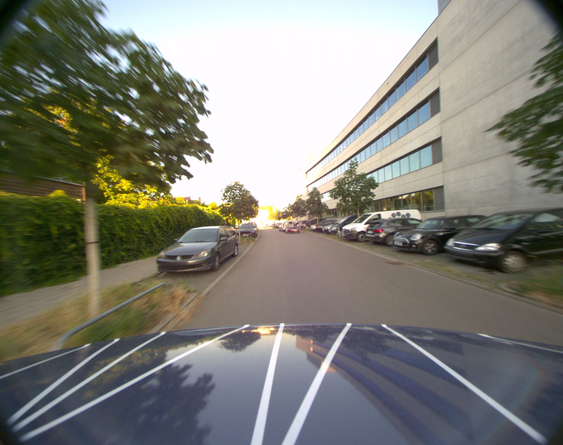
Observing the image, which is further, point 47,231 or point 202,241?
point 202,241

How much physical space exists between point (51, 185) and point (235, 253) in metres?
6.93

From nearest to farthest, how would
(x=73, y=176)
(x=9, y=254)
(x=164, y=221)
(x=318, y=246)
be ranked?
(x=73, y=176) < (x=9, y=254) < (x=164, y=221) < (x=318, y=246)

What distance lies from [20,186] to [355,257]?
9.25 metres

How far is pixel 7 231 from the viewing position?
179 inches

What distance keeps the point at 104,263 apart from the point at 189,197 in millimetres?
48343

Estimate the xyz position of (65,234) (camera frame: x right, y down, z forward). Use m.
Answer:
(-6.24, 0.28, 5.68)

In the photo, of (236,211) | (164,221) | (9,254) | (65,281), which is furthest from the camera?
(236,211)

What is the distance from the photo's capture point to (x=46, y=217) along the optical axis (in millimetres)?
5332

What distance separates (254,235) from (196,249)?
1150cm

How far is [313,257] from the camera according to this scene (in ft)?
29.8

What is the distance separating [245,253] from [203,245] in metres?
4.17

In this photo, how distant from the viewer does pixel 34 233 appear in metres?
5.09

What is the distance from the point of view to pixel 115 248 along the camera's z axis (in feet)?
25.2

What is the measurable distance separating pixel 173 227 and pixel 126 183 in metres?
10.1

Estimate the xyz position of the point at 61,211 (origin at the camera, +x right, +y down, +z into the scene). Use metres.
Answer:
(-6.29, -0.36, 5.63)

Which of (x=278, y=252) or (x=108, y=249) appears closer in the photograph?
(x=108, y=249)

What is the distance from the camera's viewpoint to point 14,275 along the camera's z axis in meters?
4.69

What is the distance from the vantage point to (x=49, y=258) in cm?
551

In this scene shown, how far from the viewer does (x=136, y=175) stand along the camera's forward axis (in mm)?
2736

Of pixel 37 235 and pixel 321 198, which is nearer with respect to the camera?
pixel 37 235

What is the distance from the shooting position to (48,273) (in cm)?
536

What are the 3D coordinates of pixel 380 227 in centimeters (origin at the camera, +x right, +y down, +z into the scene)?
(516, 15, 1041)
